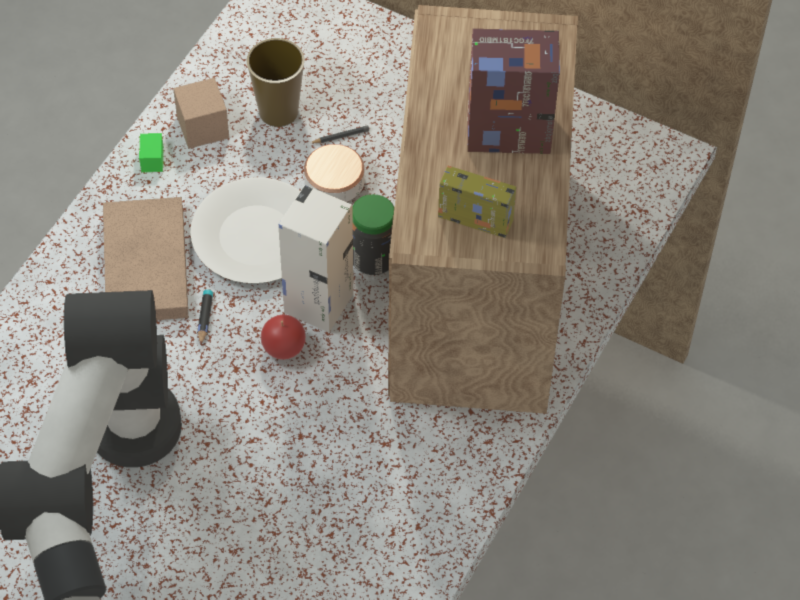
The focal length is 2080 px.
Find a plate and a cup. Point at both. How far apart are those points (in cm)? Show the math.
Plate: at (243, 228), depth: about 289.1 cm
Cup: at (276, 79), depth: about 299.5 cm
Offset across the image: about 22.1 cm
Depth offset = 299.5 - 289.1 = 10.4 cm
Distance = sqrt(offset across the image^2 + depth offset^2) = sqrt(22.1^2 + 10.4^2) = 24.4 cm
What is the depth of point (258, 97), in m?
2.95
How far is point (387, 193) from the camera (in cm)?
293.2
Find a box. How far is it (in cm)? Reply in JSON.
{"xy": [316, 258], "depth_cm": 266.8}
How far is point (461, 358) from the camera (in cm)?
264.0
